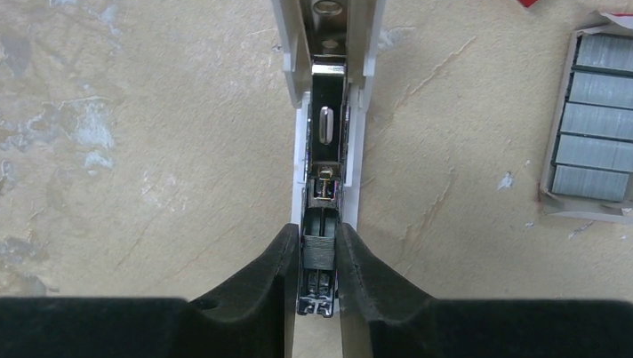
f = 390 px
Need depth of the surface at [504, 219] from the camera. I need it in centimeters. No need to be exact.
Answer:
about 17 centimeters
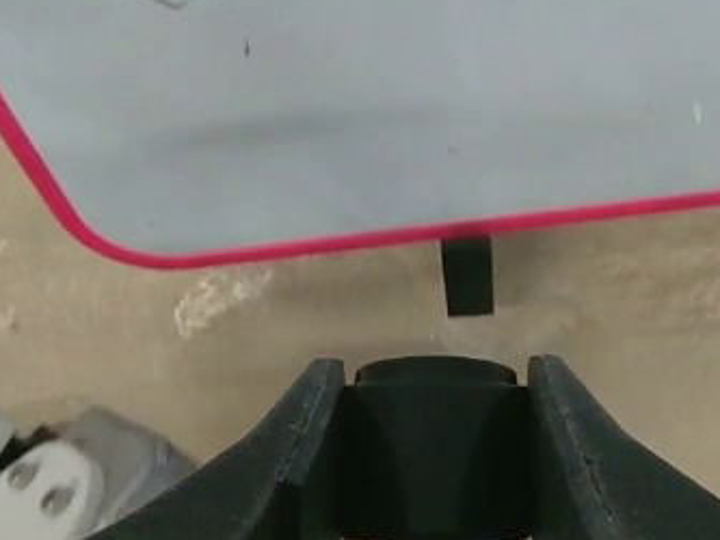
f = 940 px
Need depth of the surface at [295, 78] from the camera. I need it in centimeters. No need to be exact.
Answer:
about 21 centimeters
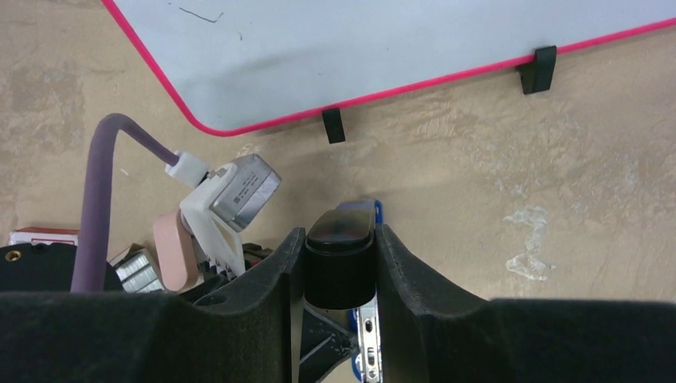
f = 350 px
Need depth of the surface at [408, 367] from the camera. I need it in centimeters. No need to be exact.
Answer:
about 8 centimeters
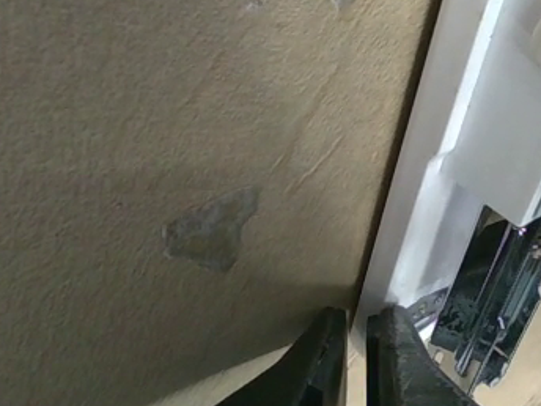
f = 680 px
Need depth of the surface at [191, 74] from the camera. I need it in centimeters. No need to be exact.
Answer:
about 9 centimeters
